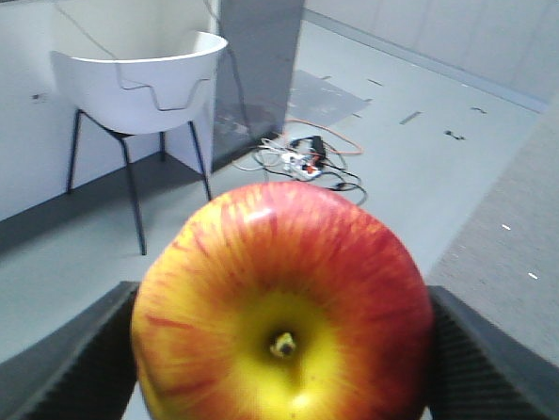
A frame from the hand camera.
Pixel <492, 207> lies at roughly 0.919 metres from the camera.
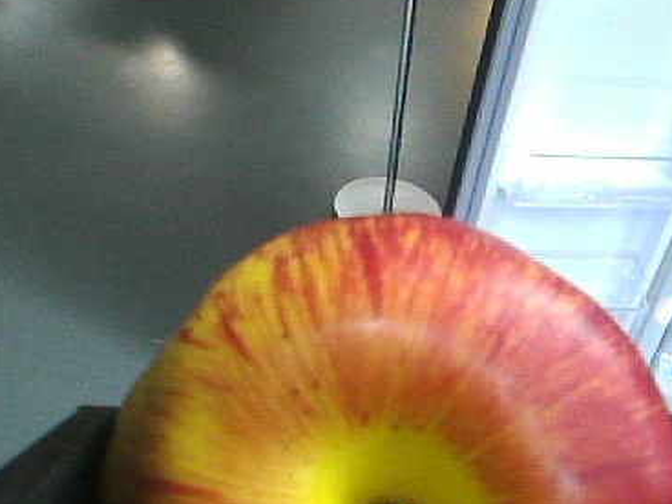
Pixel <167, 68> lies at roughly 2.759 metres from the camera.
